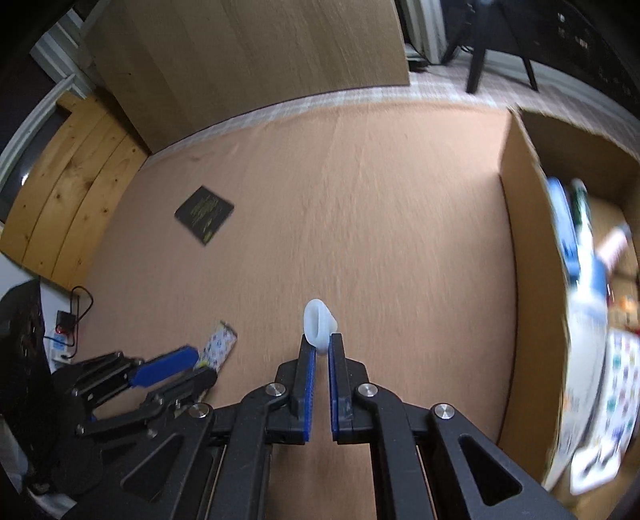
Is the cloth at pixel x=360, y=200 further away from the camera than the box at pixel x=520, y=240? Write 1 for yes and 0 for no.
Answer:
1
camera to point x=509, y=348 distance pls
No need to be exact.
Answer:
11 centimeters
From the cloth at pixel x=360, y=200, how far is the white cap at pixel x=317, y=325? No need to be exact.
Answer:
11 centimeters
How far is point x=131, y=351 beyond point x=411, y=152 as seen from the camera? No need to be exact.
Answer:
3 centimeters
